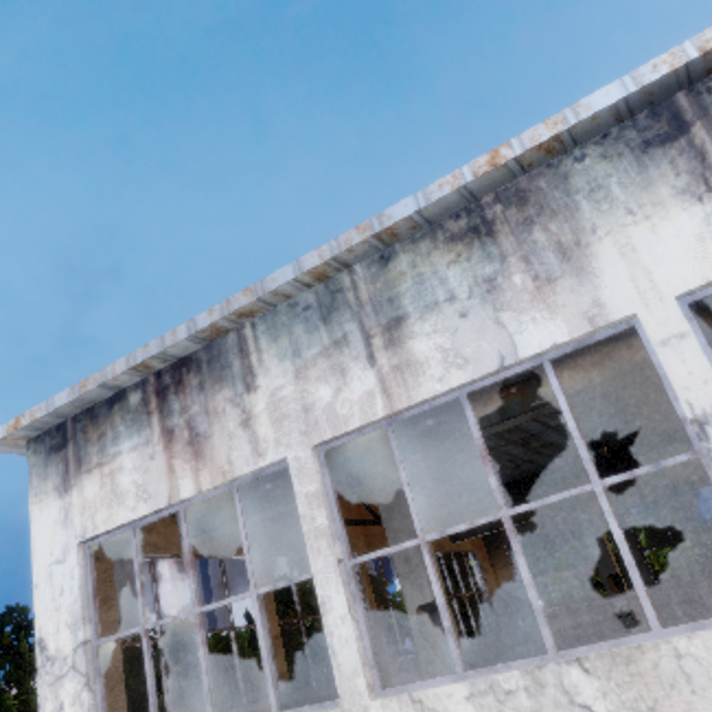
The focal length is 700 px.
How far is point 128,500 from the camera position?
31.1 ft

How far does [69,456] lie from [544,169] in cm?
771

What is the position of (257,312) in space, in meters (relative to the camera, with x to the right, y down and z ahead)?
(-1.29, -0.57, 8.89)

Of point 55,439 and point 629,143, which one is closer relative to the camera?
point 629,143

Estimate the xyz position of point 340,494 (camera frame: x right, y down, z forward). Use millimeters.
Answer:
(-469, 3490, 18282)

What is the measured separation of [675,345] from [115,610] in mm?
8810

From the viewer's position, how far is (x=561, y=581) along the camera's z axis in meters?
30.7

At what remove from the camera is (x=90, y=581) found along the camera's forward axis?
972 centimetres

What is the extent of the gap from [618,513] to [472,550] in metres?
4.84

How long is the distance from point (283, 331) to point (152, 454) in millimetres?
2576

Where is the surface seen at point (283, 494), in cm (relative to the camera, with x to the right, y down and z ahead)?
(-124, 226, 1175)

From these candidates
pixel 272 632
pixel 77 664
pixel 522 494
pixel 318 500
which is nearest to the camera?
pixel 318 500

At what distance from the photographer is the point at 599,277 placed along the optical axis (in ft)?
23.0

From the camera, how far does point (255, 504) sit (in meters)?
12.0

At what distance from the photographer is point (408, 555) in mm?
10470

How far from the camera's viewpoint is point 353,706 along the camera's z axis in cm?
734

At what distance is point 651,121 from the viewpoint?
23.1 feet

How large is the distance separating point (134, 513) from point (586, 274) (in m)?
6.42

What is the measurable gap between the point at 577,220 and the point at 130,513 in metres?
6.71

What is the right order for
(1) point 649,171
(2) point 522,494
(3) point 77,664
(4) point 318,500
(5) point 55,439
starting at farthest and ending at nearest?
(2) point 522,494 → (5) point 55,439 → (3) point 77,664 → (4) point 318,500 → (1) point 649,171

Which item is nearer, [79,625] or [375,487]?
[79,625]

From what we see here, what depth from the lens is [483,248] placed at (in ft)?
25.1

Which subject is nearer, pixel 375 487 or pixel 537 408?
pixel 537 408
